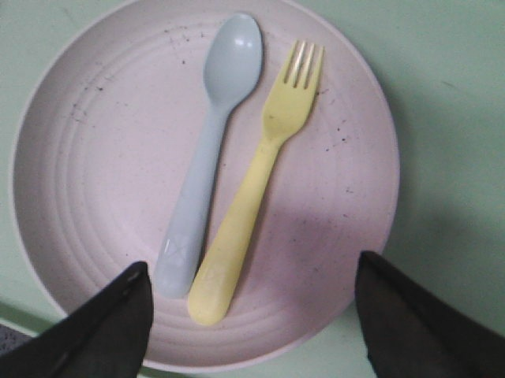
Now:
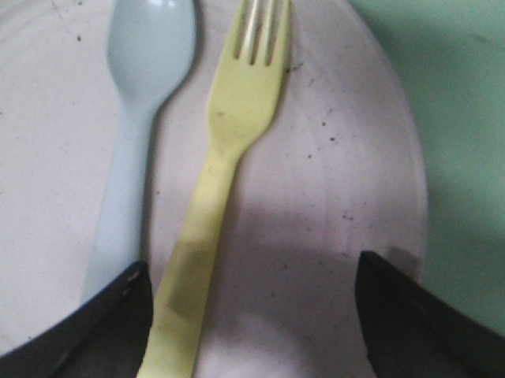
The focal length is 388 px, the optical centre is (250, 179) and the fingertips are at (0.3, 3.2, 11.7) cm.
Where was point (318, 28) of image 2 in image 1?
[340, 68]
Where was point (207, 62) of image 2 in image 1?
[265, 84]
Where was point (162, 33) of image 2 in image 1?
[240, 62]
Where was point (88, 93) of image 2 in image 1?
[186, 97]
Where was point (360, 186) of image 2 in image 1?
[359, 170]
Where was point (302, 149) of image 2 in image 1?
[323, 144]
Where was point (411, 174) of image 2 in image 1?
[391, 164]
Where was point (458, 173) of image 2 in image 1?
[426, 172]
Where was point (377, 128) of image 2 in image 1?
[373, 133]
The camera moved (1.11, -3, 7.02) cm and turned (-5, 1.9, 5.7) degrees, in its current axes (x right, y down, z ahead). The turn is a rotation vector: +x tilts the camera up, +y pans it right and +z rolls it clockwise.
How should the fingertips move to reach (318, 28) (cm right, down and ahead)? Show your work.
Same point in image 1: (340, 68)
Lens distortion: small
Without the rotation = (340, 68) rotated by (5, -1.9, -5.7) degrees = (316, 23)
Shift in y = 23 - 28 = -5 px, too small to triangulate
Estimated depth ~ 13.2 cm
Right of the camera = (x - centre x) * depth / focal length = (318 - 250) * 13.2 / 388 = 2.3 cm
Down from the camera = (y - centre y) * depth / focal length = (28 - 179) * 13.2 / 388 = -5.1 cm
Offset = (right, down, depth) - fingertips = (2.3, -5.1, 13.2) - (0.3, 3.2, 11.7) = (2.0, -8.3, 1.5) cm
Between the fingers? no
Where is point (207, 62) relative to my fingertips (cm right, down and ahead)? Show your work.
Same point in image 1: (265, 84)
Lens distortion: small
Without the rotation = (265, 84) rotated by (5, -1.9, -5.7) degrees = (241, 47)
Shift in x = 241 - 207 = 34 px
Pixels from centre = 241 - 250 = -9 px
Depth = (focal length * move right - pixels from centre * move ahead) / shift = (388 * 1.11 - (-9) * 7.02) / 34 = (430.68 - (-63.18)) / 34 = 493.86 / 34 = 14.5 cm
Right of the camera = (x - centre x) * depth / focal length = (207 - 250) * 14.5 / 388 = -1.6 cm
Down from the camera = (y - centre y) * depth / focal length = (62 - 179) * 14.5 / 388 = -4.4 cm
Offset = (right, down, depth) - fingertips = (-1.6, -4.4, 14.5) - (0.3, 3.2, 11.7) = (-1.9, -7.6, 2.8) cm
Between the fingers? no
